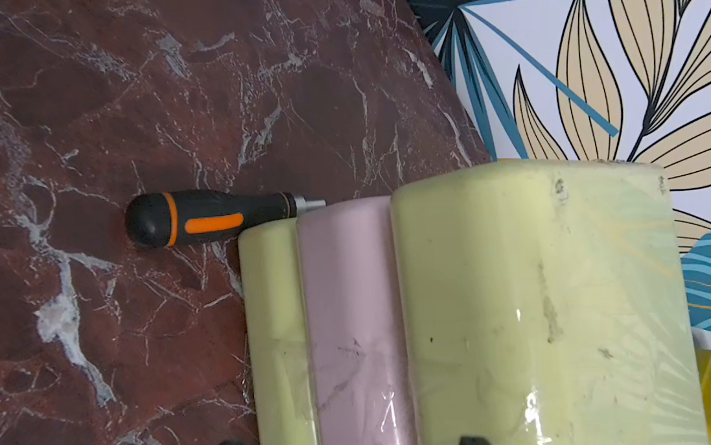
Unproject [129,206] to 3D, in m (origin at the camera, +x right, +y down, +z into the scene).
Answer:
(-0.138, -0.009, 0.264)

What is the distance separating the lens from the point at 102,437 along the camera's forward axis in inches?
10.13

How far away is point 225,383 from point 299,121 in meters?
0.21

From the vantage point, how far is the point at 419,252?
7.22 inches

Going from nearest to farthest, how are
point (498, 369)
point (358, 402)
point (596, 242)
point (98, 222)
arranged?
point (498, 369) → point (596, 242) → point (358, 402) → point (98, 222)

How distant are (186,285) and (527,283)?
0.753ft

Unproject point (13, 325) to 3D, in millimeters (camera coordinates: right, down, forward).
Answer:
(-187, 53, 237)

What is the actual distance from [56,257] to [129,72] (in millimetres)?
124

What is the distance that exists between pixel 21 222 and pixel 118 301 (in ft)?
0.22

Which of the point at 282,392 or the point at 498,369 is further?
the point at 282,392

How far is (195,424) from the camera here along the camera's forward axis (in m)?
0.29

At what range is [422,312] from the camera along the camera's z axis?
184mm

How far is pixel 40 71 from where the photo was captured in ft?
0.85

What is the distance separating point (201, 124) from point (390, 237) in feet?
0.62

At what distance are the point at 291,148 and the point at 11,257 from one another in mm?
205

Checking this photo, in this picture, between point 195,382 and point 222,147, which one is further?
point 222,147

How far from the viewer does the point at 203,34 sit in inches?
13.11

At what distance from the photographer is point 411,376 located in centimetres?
19.4

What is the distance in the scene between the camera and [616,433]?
6.99 inches

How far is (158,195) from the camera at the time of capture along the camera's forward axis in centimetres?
26.8

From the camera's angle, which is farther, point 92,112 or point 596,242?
point 92,112

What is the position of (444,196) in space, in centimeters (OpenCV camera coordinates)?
(3.5, -1.0, 17.3)

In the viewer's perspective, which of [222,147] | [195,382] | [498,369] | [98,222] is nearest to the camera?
[498,369]
